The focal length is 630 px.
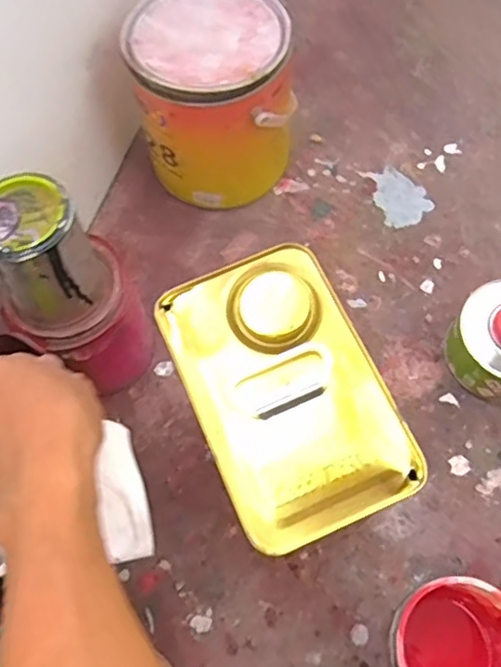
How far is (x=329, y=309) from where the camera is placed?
1.246 feet

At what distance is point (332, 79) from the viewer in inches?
30.98

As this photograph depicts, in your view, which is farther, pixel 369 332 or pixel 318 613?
pixel 369 332

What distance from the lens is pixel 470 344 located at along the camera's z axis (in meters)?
0.572

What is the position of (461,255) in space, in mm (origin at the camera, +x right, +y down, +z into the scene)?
(225, -83, 672)

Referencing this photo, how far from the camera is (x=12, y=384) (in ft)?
1.152

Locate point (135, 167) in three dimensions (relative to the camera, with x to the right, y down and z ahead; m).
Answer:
(-0.137, -0.198, 0.741)

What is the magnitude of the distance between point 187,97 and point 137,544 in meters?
0.387

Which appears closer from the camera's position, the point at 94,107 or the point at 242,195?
the point at 94,107

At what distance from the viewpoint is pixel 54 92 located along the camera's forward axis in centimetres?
58.4

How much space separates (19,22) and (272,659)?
0.593 metres

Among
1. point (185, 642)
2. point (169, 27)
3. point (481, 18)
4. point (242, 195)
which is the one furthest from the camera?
point (481, 18)

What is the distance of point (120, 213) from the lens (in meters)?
0.711

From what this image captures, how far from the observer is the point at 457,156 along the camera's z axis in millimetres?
723

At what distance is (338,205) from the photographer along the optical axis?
70.5 cm

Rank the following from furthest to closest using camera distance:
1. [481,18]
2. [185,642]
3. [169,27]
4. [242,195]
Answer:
[481,18] → [242,195] → [169,27] → [185,642]

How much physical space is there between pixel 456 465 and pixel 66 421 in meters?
0.401

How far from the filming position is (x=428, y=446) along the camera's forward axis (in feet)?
1.980

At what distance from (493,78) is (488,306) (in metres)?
0.354

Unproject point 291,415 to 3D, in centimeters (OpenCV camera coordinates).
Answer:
(2.3, 4.6, 35.7)

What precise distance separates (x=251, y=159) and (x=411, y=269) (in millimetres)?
204

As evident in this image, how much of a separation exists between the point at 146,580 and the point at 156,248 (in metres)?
0.343
